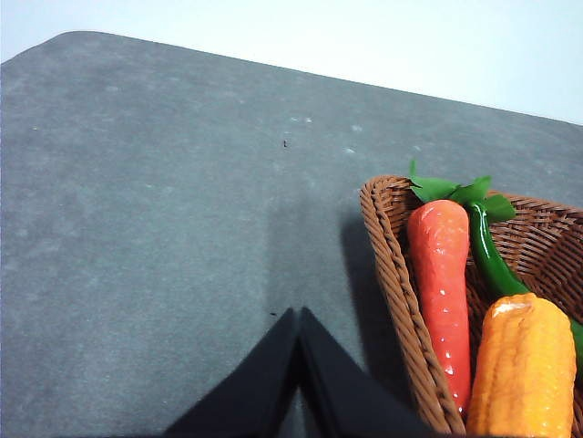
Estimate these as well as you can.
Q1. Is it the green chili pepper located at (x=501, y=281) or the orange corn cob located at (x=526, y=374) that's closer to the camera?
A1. the orange corn cob

